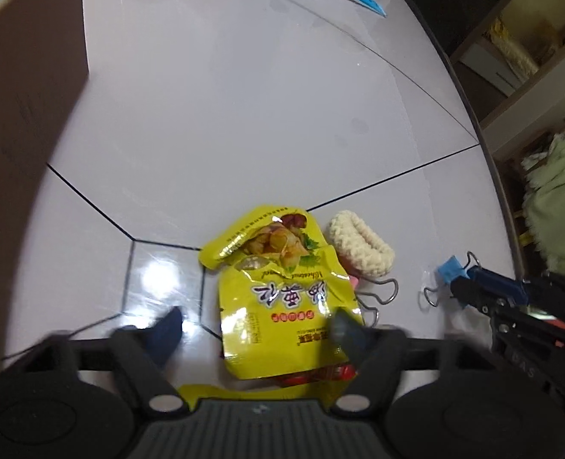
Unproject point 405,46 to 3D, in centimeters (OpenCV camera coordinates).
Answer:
(19.5, -28.2, 40.7)

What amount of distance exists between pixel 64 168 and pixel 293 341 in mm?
178

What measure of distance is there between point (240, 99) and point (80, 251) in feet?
0.550

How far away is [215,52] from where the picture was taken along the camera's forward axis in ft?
0.842

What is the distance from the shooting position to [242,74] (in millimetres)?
255

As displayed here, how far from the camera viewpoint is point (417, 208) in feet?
0.877

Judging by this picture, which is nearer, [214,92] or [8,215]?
[8,215]

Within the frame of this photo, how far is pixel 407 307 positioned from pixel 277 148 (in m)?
0.155

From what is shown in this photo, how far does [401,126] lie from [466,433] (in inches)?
12.33

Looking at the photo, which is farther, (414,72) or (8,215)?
(414,72)

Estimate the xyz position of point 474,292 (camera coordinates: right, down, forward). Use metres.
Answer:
(0.142, 0.045, 0.201)

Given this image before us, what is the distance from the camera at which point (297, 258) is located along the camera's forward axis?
0.171 meters

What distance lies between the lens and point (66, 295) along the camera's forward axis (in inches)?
5.75

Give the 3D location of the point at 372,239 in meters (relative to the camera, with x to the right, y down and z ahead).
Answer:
(0.059, 0.006, 0.204)

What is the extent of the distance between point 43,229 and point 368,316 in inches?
8.64

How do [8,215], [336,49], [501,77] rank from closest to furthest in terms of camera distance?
[8,215]
[336,49]
[501,77]

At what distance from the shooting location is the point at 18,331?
12.6cm

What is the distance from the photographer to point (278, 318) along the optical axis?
0.510 feet

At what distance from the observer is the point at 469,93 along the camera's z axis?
86.33 inches

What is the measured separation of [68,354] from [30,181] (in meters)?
0.132

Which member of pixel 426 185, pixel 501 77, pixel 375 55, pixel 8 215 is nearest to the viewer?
pixel 8 215

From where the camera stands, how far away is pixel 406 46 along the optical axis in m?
0.407

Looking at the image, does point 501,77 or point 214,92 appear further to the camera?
point 501,77
